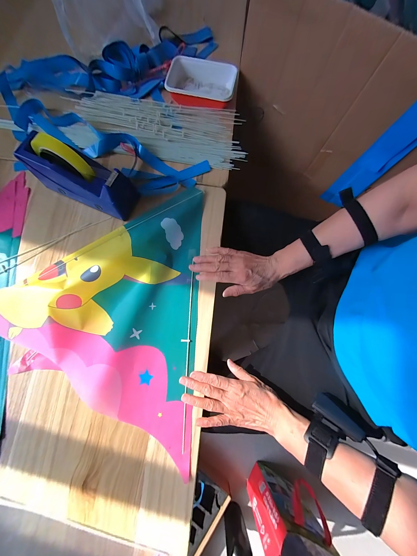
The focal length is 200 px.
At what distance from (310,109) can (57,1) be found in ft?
2.02

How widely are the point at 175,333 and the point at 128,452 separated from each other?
0.709 feet

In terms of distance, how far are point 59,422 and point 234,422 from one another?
0.31 m

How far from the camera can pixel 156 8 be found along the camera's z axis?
2.121 feet

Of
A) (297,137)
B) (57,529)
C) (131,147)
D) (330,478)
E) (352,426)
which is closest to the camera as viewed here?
(330,478)

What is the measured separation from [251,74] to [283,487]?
4.116 feet

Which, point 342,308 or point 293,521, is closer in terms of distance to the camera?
point 342,308

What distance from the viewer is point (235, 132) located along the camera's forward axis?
539 millimetres

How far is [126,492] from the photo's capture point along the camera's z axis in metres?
0.34

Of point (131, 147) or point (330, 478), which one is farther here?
point (131, 147)

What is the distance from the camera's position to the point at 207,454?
0.80 metres

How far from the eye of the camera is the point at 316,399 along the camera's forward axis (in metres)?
0.32

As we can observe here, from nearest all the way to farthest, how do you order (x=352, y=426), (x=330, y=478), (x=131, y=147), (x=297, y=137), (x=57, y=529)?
(x=330, y=478), (x=352, y=426), (x=57, y=529), (x=131, y=147), (x=297, y=137)

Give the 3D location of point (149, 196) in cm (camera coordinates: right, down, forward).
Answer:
(-13.4, -18.4, 45.6)

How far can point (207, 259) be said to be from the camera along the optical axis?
383mm

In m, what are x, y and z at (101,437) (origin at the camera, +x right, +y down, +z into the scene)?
(-0.189, 0.282, 0.355)

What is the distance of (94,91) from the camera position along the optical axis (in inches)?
20.77

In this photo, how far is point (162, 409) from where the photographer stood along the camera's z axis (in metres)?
0.37

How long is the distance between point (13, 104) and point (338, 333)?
0.92 meters

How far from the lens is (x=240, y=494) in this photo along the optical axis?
784 millimetres

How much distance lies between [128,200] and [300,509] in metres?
1.01

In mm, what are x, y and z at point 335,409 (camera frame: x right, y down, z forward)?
(195, 202, 308)
